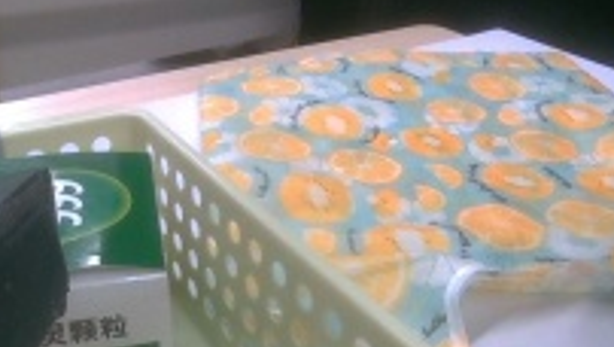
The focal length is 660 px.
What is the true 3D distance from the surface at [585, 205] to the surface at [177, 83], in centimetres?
36.4 centimetres

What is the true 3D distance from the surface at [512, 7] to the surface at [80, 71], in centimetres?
103.8 centimetres

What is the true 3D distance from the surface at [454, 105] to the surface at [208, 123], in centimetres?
20.3 centimetres

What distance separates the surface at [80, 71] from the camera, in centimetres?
164.5 centimetres

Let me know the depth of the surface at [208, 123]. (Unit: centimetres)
46.8 centimetres

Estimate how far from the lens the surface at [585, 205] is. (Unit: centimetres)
41.4 centimetres

